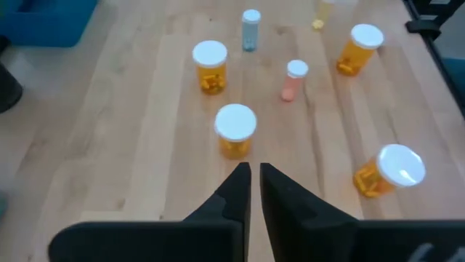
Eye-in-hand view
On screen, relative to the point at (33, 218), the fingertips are higher.
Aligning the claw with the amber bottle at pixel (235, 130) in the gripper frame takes 0.009 m left and 0.027 m down.
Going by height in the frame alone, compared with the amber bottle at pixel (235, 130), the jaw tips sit lower.
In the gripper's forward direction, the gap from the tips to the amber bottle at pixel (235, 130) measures 0.139 m.
